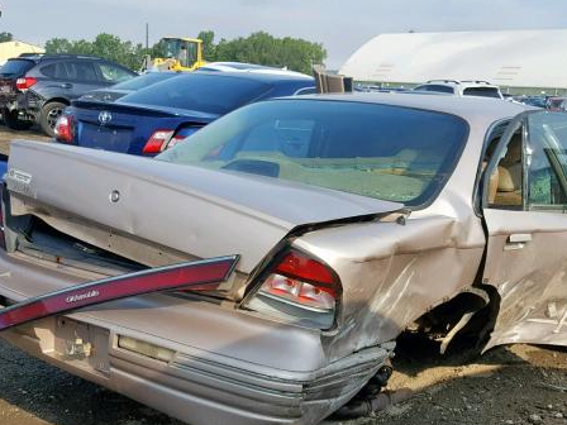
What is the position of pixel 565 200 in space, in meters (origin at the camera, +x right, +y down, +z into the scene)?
(1.52, -0.07, 4.22)

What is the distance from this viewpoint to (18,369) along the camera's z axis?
13.2 ft

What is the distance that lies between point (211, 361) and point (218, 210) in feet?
1.67

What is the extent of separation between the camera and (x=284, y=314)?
2671 mm

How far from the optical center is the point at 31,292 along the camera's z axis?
3.12 metres

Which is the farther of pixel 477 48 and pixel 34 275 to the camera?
pixel 477 48

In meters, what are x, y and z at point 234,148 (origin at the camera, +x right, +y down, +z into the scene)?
(-0.24, -0.32, 3.97)

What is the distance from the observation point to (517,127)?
3.97m

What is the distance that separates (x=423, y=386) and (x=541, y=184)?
1208 mm

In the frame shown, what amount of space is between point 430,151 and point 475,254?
544 millimetres

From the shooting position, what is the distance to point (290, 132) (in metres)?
4.02

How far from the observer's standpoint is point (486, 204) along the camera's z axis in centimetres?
349

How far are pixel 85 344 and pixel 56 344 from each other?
17cm

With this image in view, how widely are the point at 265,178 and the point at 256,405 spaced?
114cm

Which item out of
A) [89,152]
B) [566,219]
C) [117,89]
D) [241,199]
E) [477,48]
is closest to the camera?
[241,199]

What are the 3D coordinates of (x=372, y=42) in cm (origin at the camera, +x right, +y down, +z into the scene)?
(796, -1516, 7076)

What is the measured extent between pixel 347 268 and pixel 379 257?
168 mm

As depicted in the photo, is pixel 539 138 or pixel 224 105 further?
pixel 224 105

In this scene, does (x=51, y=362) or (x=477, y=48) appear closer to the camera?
(x=51, y=362)

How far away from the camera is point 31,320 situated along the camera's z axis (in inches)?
119

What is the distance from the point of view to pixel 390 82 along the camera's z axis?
5867cm

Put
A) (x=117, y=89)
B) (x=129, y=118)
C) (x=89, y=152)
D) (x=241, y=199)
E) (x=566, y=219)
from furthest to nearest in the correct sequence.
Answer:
(x=117, y=89)
(x=129, y=118)
(x=566, y=219)
(x=89, y=152)
(x=241, y=199)

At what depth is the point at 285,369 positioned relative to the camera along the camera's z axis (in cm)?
255
